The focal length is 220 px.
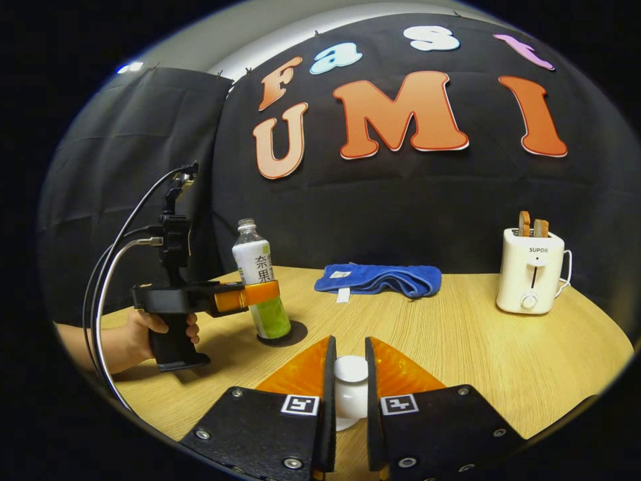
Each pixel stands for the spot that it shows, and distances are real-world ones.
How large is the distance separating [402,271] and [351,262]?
0.706ft

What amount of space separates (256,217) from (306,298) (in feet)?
1.557

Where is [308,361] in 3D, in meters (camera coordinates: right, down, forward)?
(-0.010, 0.083, 0.111)

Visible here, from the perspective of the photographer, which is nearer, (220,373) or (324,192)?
(220,373)

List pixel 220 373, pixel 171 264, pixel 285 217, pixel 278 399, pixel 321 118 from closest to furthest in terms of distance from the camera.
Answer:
1. pixel 278 399
2. pixel 171 264
3. pixel 220 373
4. pixel 321 118
5. pixel 285 217

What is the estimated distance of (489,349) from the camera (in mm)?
175

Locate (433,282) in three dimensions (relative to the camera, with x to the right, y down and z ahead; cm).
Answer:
(23.5, 10.0, 39.2)

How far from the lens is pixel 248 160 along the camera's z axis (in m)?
0.813

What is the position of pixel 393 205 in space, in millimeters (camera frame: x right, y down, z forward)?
(184, -103, 510)

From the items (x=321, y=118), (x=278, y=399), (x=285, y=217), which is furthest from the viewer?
(x=285, y=217)

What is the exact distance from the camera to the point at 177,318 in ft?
0.625

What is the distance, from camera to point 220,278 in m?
0.745

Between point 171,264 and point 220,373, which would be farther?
point 220,373

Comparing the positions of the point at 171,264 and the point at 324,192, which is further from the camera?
the point at 324,192

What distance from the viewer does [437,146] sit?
402 mm

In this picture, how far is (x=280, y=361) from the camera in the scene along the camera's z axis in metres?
0.250

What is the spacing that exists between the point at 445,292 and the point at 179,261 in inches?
18.61

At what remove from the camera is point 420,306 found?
0.354 metres

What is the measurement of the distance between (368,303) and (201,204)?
93.2 centimetres

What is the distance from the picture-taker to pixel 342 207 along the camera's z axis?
59.5 cm

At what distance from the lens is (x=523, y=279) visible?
0.206m

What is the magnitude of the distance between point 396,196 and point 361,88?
1.339ft

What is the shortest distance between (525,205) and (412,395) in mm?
520
